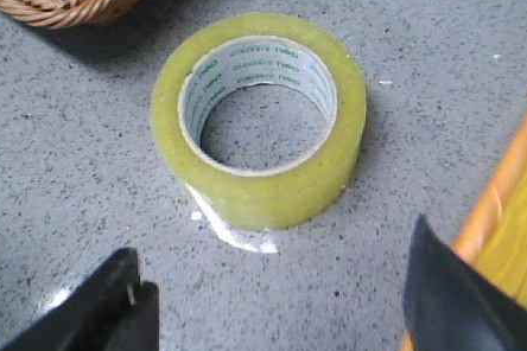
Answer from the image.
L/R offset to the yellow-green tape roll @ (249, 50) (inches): left 0.5
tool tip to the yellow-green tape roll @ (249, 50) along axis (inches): 8.7
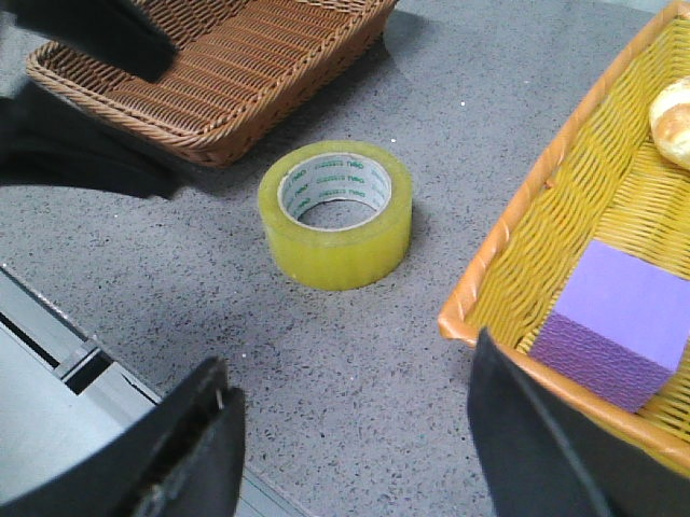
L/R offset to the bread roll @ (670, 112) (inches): right 9.6
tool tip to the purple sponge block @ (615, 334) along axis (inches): 5.2
